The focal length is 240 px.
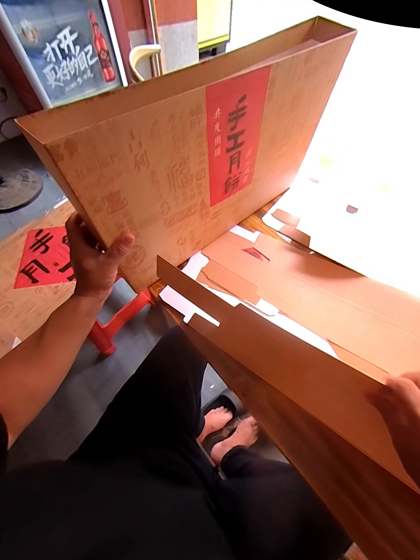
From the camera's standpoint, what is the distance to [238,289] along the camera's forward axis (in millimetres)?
491

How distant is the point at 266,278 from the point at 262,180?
0.673 ft

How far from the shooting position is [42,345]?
338mm

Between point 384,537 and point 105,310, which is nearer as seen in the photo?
point 384,537

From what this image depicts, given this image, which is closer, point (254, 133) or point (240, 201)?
point (254, 133)

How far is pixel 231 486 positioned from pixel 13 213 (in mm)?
2021

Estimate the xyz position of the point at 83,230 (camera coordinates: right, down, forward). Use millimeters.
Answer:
(-210, -81, 399)

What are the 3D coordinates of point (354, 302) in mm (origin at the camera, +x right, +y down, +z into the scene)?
(276, 44, 460)

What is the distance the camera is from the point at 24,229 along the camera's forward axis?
2.857 feet

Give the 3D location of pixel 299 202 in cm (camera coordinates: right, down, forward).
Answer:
(22.7, -19.7, 61.3)

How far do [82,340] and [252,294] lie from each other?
1.026 feet

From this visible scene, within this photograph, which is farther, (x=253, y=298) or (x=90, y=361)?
(x=90, y=361)

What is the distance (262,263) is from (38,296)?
677mm

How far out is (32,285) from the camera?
29.31 inches

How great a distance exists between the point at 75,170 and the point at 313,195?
552 mm

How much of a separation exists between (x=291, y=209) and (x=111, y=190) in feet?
1.474

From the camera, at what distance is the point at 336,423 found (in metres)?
0.350

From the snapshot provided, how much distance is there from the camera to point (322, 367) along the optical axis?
38.2cm

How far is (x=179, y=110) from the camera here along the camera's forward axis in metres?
0.294

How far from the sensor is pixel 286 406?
39.9cm

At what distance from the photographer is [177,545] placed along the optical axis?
0.830ft

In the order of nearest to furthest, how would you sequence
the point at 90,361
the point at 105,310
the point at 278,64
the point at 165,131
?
the point at 165,131 → the point at 278,64 → the point at 90,361 → the point at 105,310

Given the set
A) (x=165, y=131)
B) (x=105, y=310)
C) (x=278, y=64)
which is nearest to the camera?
(x=165, y=131)
